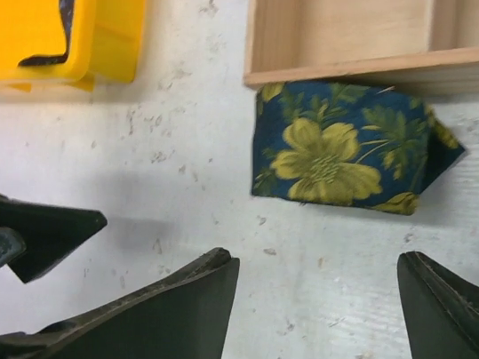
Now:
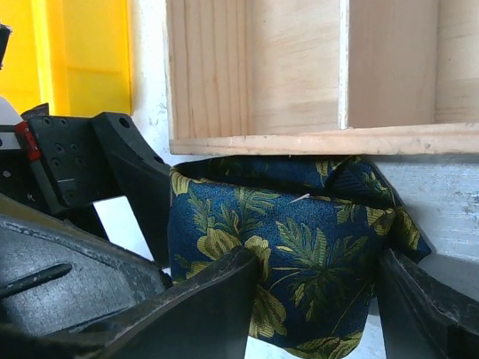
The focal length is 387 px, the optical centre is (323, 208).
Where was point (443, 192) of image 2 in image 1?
[454, 120]
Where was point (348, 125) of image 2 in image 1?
[430, 50]
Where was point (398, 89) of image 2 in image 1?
[443, 44]
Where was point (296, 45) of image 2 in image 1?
[342, 26]
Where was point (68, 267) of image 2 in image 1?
moved
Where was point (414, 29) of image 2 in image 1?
[450, 14]
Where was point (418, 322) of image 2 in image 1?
on the gripper
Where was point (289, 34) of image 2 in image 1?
[336, 18]
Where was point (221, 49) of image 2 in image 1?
[283, 19]
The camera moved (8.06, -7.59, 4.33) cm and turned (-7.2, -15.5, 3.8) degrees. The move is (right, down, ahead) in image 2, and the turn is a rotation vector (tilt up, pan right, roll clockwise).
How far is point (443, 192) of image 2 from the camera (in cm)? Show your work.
Match in image 1: (454, 120)
Lens distortion: small
Corrected for the turn = (454, 120) rotated by (7.2, 15.5, -3.8) degrees = (586, 35)
Shift in y = 35 − 192 = -157 px
Pixels from centre = 35 − 208 = -173 px
Depth = (focal length × move down − pixels from centre × move ahead) ÷ shift = (387 × (-7.59) − (-173) × 4.33) ÷ (-157) = (-2937.33 − (-749.09)) ÷ (-157) = -2188.24 ÷ (-157) = 13.9 cm
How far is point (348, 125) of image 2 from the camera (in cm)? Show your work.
Match in image 1: (430, 50)
Lens distortion: small
Corrected for the turn = (430, 50) rotated by (7.2, 15.5, -3.8) degrees = (552, -47)
Shift in x = 552 − 348 = 204 px
Pixels from centre = 552 − 323 = 229 px
Depth = (focal length × move right − pixels from centre × move ahead) ÷ shift = (387 × 8.06 − 229 × 4.33) ÷ 204 = (3119.22 − 991.57) ÷ 204 = 2127.65 ÷ 204 = 10.4 cm
